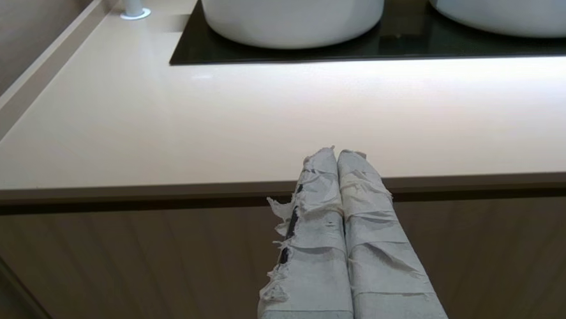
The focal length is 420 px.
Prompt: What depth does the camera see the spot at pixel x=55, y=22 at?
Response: Approximately 782 mm

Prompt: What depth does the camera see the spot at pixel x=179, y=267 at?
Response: Approximately 537 mm

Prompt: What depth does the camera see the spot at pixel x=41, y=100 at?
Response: Approximately 599 mm

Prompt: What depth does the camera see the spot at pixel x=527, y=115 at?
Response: Approximately 523 mm

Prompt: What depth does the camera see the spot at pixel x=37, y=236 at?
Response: Approximately 505 mm

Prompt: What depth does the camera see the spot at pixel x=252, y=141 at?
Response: Approximately 504 mm

